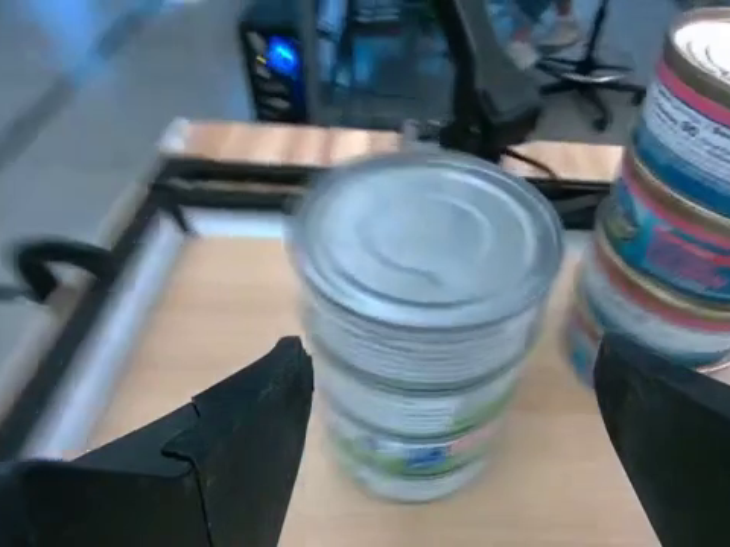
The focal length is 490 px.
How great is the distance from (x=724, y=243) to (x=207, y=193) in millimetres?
546

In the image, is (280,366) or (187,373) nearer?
(280,366)

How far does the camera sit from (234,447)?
2.74 inches

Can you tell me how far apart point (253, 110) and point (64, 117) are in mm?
888

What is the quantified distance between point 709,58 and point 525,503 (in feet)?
0.607

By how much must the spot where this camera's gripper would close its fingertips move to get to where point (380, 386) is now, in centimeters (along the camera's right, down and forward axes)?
(-1.5, 1.4, 4.1)

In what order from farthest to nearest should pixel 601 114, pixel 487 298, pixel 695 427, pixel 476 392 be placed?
pixel 601 114
pixel 476 392
pixel 487 298
pixel 695 427

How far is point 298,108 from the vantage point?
2053 mm

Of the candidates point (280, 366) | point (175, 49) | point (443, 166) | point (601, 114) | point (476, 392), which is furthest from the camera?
point (175, 49)

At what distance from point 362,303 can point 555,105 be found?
2.446 m

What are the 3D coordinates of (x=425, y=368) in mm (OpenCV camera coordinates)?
(17, 27, 137)

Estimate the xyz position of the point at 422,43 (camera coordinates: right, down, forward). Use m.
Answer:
(0.312, -1.243, 2.644)

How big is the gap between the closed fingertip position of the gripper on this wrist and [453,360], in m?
0.028

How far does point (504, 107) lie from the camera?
1.515 ft

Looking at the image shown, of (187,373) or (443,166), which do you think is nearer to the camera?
(443,166)

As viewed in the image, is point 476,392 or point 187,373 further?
point 187,373

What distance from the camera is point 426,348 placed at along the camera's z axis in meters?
0.132

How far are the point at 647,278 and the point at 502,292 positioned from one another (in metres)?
0.100

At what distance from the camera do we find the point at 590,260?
0.225 m

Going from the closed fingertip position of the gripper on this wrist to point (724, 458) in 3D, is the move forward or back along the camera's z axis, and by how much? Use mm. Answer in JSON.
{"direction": "back", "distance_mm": 45}

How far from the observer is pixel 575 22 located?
227.6 centimetres

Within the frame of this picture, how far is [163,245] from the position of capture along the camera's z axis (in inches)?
12.66

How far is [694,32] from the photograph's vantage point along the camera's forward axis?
0.154m

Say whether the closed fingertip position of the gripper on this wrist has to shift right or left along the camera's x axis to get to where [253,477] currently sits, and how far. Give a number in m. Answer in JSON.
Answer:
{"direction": "left", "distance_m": 0.037}

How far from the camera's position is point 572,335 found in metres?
0.252

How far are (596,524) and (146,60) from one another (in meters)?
3.097

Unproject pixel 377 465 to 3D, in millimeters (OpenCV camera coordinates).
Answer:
(5, 75, 190)
